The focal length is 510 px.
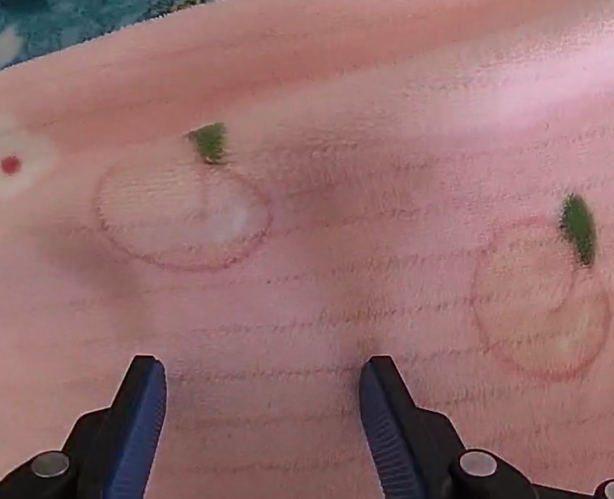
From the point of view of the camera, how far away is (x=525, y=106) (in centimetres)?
11.8

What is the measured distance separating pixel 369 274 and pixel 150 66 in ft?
0.263

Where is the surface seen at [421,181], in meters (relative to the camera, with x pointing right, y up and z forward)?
(0.028, 0.017, 0.122)

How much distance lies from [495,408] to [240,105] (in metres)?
0.100

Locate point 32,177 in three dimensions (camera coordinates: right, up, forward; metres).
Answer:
(-0.080, 0.021, 0.131)

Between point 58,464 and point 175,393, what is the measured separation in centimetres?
5.4

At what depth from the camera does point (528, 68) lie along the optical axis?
0.376 feet

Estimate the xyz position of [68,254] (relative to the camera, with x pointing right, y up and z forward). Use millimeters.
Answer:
(-66, -1, 130)

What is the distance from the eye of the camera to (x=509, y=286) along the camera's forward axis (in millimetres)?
119

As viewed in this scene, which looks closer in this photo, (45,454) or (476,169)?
(45,454)

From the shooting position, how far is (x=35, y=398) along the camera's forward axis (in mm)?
129

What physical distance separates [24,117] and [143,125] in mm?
40

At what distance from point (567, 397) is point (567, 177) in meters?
0.056

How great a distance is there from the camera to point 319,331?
0.122m

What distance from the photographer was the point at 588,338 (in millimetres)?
115

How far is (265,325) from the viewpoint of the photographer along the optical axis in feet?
0.407

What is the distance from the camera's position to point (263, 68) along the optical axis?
0.126 meters

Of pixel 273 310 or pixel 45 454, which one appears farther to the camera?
pixel 273 310

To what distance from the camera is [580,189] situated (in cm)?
11.8

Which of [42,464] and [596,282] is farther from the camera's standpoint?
[596,282]

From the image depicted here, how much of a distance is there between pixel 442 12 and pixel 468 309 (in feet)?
0.250
